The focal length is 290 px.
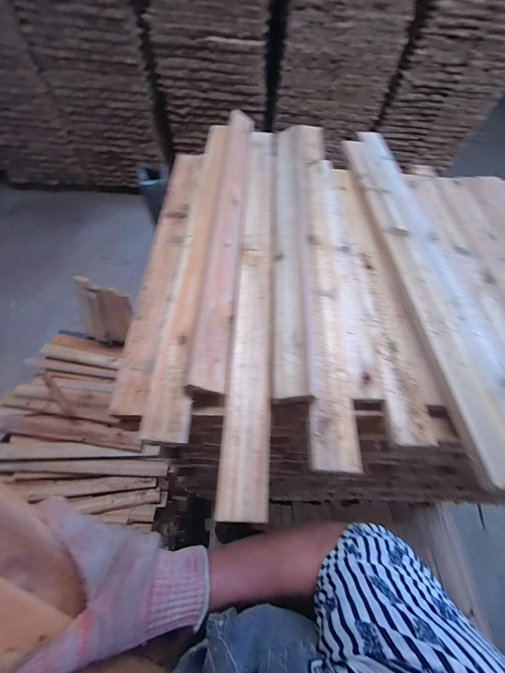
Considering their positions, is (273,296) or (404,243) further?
(404,243)

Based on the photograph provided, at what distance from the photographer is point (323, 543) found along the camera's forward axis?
31.0 cm

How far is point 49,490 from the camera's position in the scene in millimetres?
906

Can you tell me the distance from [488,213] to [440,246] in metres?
0.163

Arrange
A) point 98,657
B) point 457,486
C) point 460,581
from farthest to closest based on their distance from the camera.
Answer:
point 460,581 > point 457,486 > point 98,657

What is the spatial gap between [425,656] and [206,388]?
22.6cm

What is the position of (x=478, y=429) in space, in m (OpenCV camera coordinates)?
(0.225, 0.092, 0.288)

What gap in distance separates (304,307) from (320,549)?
0.860ft

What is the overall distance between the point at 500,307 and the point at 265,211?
1.178 ft

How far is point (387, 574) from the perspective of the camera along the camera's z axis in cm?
24.1

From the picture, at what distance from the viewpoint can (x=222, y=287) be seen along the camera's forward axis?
0.359m

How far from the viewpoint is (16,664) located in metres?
0.211

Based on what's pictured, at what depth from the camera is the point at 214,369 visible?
30.3cm

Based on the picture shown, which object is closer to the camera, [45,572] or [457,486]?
[45,572]

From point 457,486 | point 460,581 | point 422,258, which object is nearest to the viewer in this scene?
point 422,258

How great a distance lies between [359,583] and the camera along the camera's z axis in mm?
232

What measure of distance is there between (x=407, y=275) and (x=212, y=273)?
0.262 meters

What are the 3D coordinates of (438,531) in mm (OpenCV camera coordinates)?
(766, 802, 1192)

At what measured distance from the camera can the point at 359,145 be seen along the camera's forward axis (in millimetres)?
571

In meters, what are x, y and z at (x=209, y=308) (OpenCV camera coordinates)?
(-0.050, -0.032, 0.332)

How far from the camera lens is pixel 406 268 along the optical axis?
0.397 m

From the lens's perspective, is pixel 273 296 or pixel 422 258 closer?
pixel 273 296

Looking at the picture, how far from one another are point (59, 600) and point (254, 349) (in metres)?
0.277
